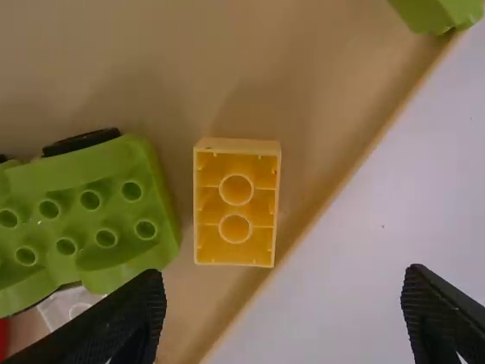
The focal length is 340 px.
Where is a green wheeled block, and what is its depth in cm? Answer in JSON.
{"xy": [91, 212], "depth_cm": 12.8}
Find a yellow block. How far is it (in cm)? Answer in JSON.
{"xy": [235, 202], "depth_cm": 12.9}
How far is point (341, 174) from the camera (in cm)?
15.3
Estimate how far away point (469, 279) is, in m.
0.174
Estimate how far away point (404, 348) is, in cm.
18.4
